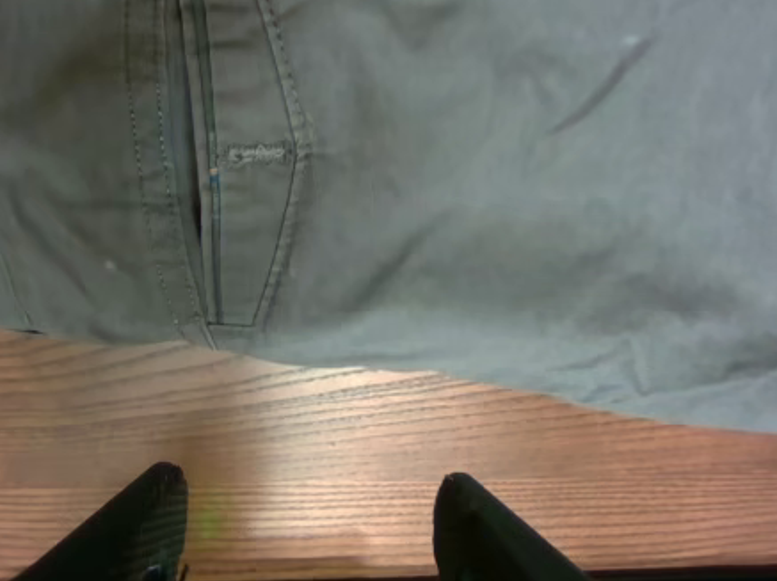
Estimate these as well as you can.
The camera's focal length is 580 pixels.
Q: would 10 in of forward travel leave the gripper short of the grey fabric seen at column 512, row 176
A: No.
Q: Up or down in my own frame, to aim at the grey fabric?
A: Up.
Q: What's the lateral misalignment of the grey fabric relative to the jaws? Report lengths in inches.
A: Right: 2.9 in.
